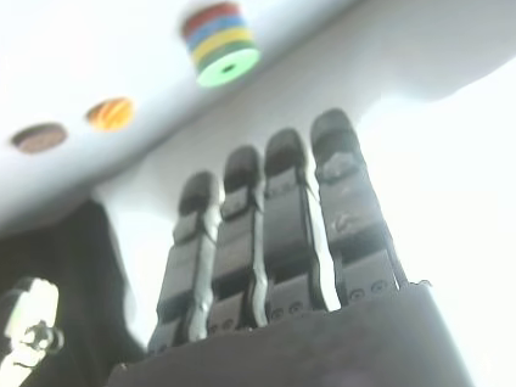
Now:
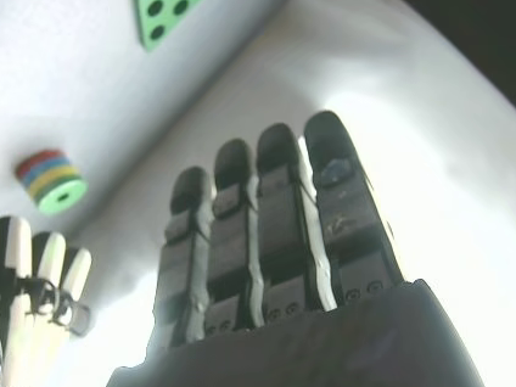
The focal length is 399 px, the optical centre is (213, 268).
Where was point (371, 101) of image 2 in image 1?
out of view
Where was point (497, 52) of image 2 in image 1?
out of view
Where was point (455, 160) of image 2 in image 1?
out of view
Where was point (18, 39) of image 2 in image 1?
out of view
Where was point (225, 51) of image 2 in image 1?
out of view
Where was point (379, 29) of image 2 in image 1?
out of view
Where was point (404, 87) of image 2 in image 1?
out of view
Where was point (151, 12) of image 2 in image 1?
out of view
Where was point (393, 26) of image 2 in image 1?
out of view
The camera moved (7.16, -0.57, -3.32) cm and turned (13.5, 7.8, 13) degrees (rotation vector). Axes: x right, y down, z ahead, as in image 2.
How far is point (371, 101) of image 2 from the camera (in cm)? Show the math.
In image 1: out of view, so can't triangulate
Estimated depth: about 32.5 cm
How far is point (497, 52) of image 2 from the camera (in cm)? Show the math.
In image 1: out of view, so can't triangulate
Estimated depth: about 29.6 cm
